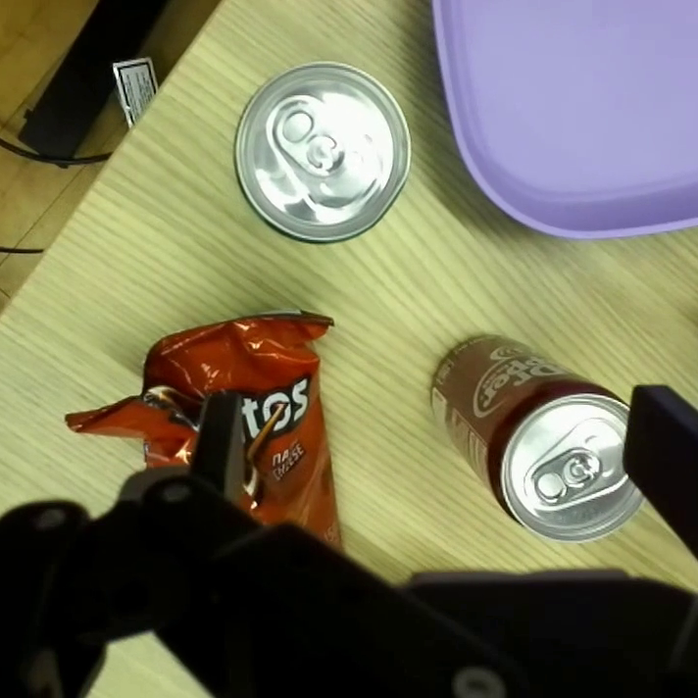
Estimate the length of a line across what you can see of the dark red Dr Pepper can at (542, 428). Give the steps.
Actual size ≈ 5.3 cm
Edges: (501, 506), (572, 373)
Size in pixels = √((572 − 501)² + (506 − 373)²) = 151 px
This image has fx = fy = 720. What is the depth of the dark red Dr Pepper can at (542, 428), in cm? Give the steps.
Depth = focal length × actual size ÷ size in pixels = 720 × 5.3 ÷ 151 = 25.3 cm
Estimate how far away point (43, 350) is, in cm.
33.2
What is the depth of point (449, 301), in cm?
33.9
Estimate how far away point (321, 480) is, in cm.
32.7
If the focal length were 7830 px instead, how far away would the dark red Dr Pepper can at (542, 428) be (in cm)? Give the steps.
Depth = focal length × actual size ÷ size in pixels = 7830 × 5.3 ÷ 151 = 274.8 cm
